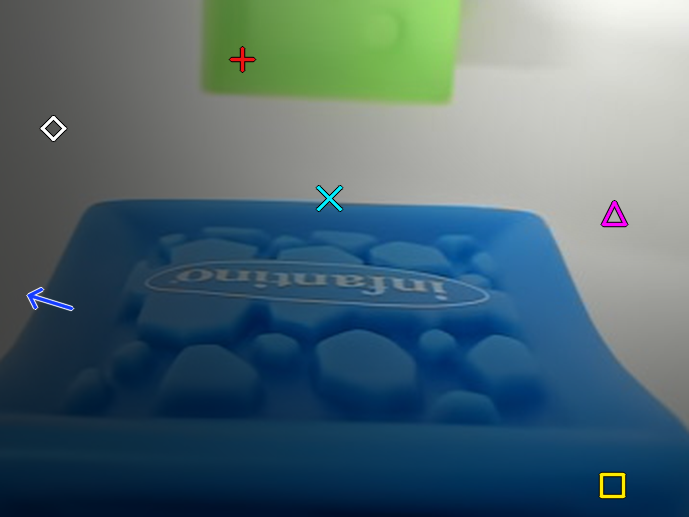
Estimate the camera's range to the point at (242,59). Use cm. 20.4
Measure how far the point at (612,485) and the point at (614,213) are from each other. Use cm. 20.2
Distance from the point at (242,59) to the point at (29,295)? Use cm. 11.1
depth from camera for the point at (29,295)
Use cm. 27.5
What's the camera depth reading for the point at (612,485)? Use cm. 7.7
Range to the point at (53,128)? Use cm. 25.9
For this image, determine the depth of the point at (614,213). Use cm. 27.0
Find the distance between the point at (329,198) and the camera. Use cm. 26.8
